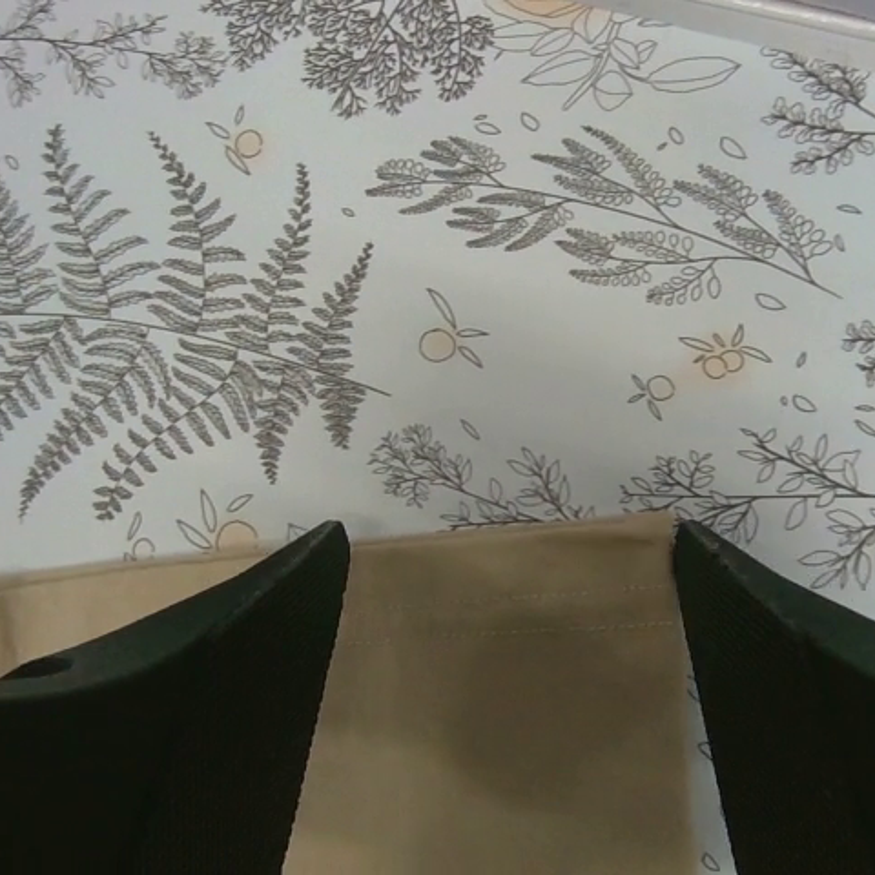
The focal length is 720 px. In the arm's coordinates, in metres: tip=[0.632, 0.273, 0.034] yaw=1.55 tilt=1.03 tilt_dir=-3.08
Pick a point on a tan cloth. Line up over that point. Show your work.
Tan cloth: at (502, 730)
Going straight down, the gripper lands at: (517, 538)
Offset right in the image: about -0.003 m
Offset up in the image: about -0.042 m
Image right, in the arm's axes = (cos(yaw), sin(yaw)) = (cos(1.55), sin(1.55)) = (0.021, 1.000)
Image up, in the arm's axes = (-sin(yaw), cos(yaw)) = (-1.000, 0.021)
Move = offset right * image right + offset up * image up = -0.003 * (0.021, 1.000) + (-0.042) * (-1.000, 0.021) = (0.042, -0.004) m
Goal = tip + move = (0.632, 0.273) + (0.042, -0.004) = (0.674, 0.269) m
Length of the move = sqrt(0.042^2 + (-0.004)^2) = 0.042 m
Lined up to begin with (within 0.02 m)? 0.042 >= 0.02, so no
